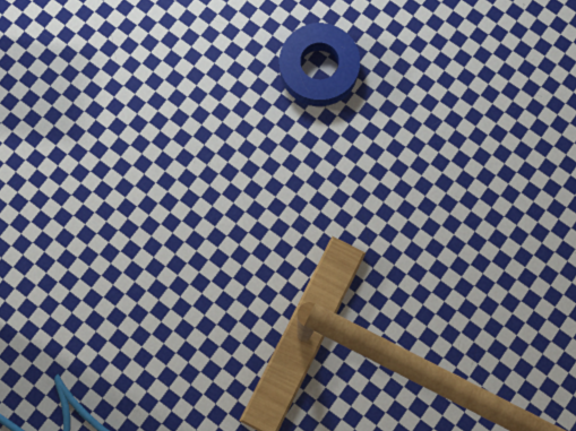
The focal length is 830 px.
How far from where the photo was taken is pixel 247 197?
26.75 inches

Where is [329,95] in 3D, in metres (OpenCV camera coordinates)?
(0.034, -0.097, 0.674)

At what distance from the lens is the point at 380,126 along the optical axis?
27.10 inches

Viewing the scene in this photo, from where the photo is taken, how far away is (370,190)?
67.9cm

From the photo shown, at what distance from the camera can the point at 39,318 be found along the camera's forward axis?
0.665m

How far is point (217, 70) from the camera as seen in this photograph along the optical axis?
698mm

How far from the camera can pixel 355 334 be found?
341 mm

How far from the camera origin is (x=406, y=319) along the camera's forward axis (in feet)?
2.170

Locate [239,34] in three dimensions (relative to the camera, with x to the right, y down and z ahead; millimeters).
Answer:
(-41, -154, 703)

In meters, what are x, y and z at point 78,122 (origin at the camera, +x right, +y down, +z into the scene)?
(-0.174, -0.077, 0.692)

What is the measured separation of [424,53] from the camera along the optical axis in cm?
69.9

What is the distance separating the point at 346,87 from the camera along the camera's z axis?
675 mm
